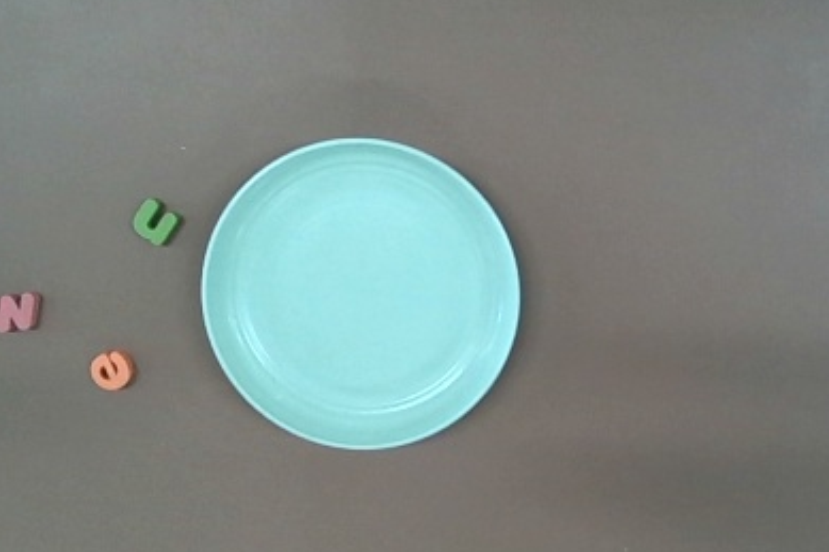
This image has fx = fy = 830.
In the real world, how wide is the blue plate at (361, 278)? 19.8 cm
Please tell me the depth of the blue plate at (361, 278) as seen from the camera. 53.4 cm
